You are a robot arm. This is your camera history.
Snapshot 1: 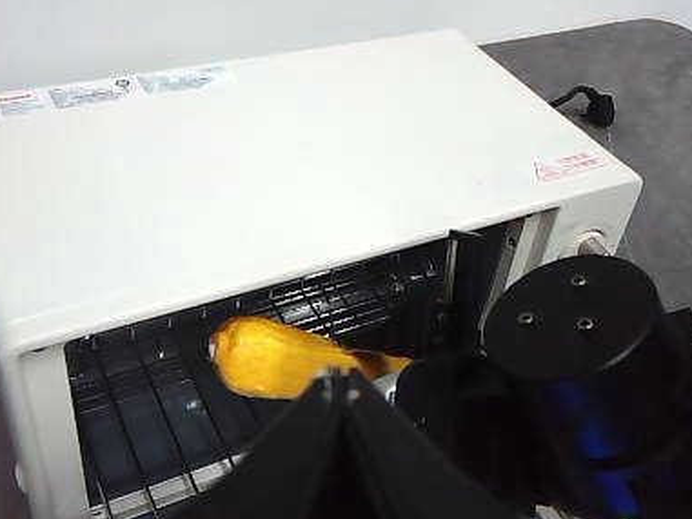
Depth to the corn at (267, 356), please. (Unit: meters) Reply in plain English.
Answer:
The distance from the camera to the corn at (267, 356) is 0.447 m.
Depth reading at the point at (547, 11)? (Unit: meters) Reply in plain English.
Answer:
In this image, the depth of the point at (547, 11) is roughly 1.030 m.
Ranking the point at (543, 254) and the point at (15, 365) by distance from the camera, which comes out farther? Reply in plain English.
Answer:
For the point at (543, 254) versus the point at (15, 365), the deeper object is the point at (543, 254).
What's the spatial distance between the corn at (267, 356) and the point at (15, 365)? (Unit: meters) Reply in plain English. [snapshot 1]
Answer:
Taking depth into account, the corn at (267, 356) and the point at (15, 365) are 0.140 m apart.
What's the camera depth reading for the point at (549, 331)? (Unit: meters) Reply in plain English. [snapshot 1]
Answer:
From where the picture was taken, the point at (549, 331) is about 0.269 m away.
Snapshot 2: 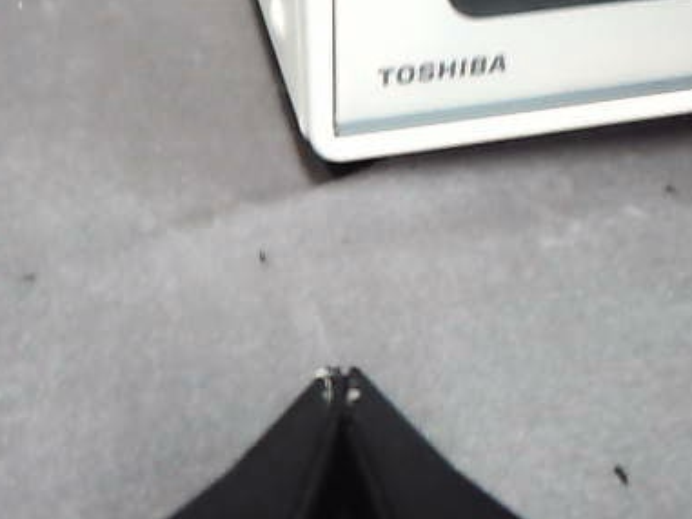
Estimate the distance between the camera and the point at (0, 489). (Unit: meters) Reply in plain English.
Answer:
Seen from the camera, the point at (0, 489) lies at a depth of 0.208 m.
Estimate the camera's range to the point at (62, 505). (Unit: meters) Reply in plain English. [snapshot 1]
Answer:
The range from the camera to the point at (62, 505) is 0.420 m.
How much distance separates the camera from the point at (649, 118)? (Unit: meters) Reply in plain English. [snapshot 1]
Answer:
From where the picture was taken, the point at (649, 118) is about 0.924 m away.
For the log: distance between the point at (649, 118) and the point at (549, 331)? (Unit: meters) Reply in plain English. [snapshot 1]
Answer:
The point at (549, 331) lies at a distance from the point at (649, 118) of about 0.732 m.
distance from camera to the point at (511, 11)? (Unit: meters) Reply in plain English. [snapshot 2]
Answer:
The camera is separated from the point at (511, 11) by 0.240 m.
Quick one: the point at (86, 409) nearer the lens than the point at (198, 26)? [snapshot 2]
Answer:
yes
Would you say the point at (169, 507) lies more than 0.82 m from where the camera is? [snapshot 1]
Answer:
no
